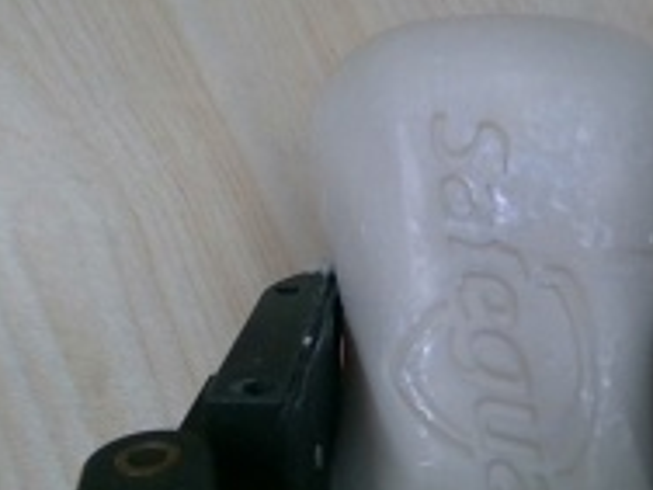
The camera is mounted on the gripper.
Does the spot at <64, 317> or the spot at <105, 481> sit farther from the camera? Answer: The spot at <64, 317>
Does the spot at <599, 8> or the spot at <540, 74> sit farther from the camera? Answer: The spot at <599, 8>
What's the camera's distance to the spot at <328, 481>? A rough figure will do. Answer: About 0.08 m
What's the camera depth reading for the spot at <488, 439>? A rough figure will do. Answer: About 0.07 m
